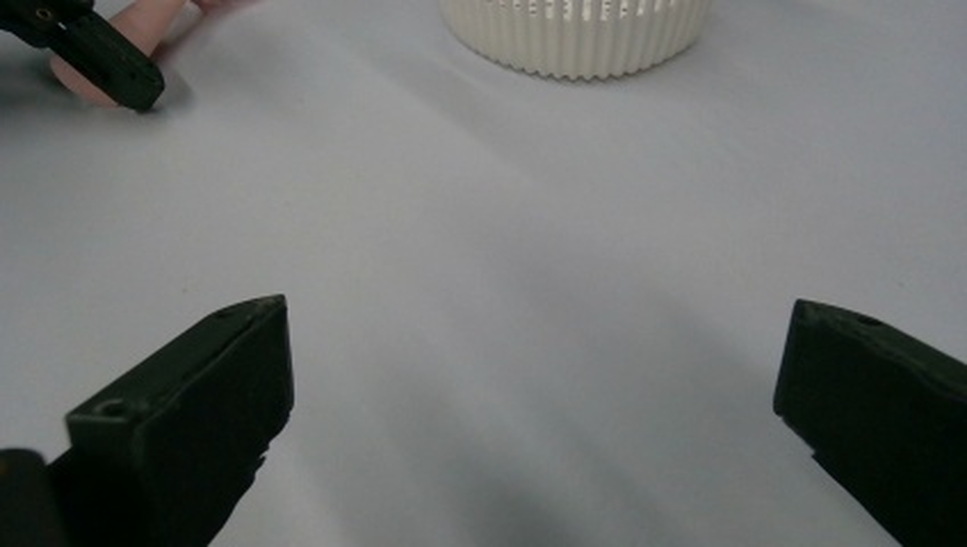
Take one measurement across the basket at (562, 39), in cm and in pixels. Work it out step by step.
True span ~ 11.4 cm
Opposite edges: (461, 39), (694, 39)
Span in the image = 694 - 461 = 233 px
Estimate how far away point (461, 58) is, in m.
0.258
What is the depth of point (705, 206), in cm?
18.6
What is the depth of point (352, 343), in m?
0.166
